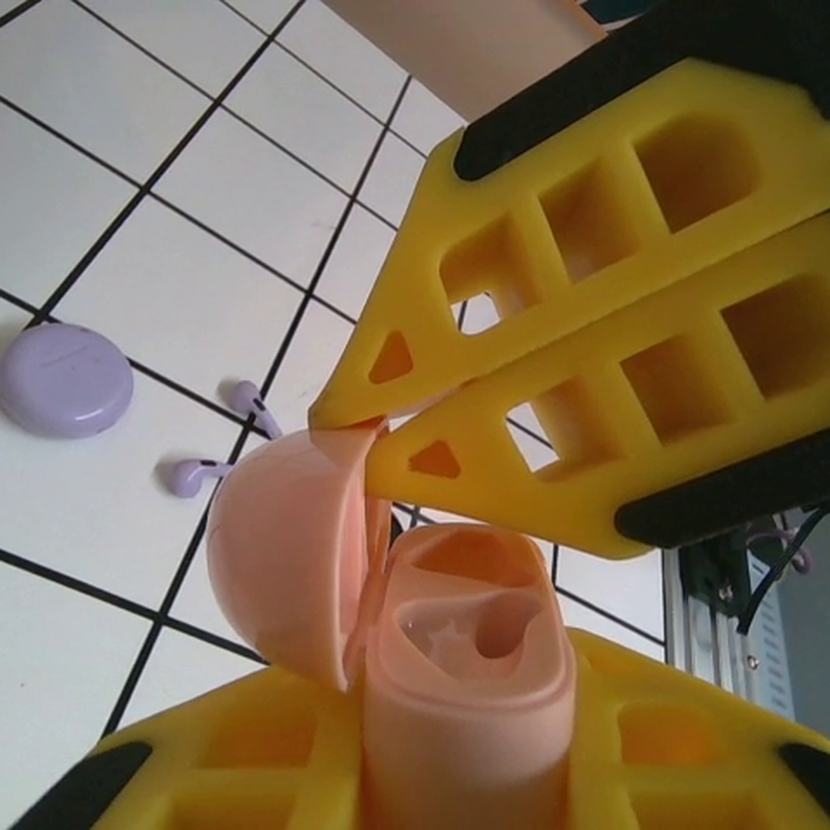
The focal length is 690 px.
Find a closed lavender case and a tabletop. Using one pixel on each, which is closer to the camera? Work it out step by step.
Closed lavender case: at (64, 381), depth ≈ 26.7 cm
Tabletop: at (111, 258), depth ≈ 32.7 cm
Comparison: 26.7 < 32.7
Closer: closed lavender case
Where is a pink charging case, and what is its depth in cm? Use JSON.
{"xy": [467, 694], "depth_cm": 5.9}
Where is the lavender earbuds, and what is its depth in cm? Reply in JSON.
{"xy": [185, 474], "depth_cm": 29.1}
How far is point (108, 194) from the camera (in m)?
0.342
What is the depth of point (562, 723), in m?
0.060
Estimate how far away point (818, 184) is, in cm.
6.4
